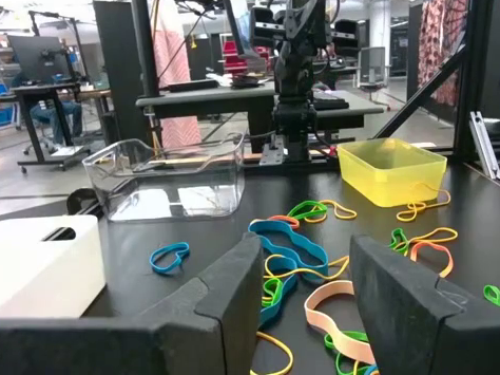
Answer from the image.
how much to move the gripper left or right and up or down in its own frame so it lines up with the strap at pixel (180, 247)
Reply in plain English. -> The gripper should go 0.143 m left and 0.182 m down.
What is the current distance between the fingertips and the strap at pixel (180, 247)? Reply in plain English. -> I'd put it at 0.393 m.
